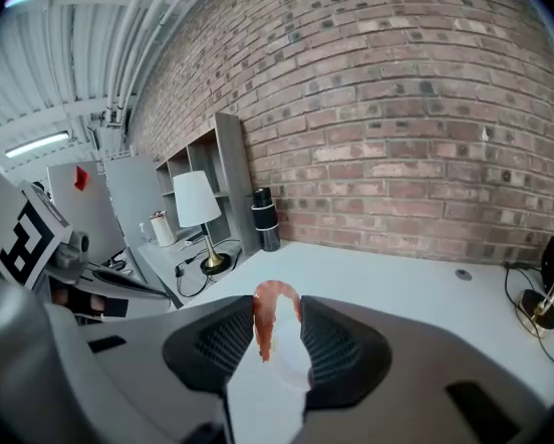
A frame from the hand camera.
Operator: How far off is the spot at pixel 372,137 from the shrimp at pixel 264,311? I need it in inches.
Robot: 19.4 in
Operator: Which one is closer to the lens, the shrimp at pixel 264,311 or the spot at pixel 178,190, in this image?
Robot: The shrimp at pixel 264,311
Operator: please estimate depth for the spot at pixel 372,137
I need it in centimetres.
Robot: 36.0 cm
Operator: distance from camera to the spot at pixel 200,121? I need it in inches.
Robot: 28.7 in
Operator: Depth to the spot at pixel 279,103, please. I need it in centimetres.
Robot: 47.0 cm
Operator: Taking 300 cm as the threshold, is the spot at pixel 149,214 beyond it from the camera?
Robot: Nope
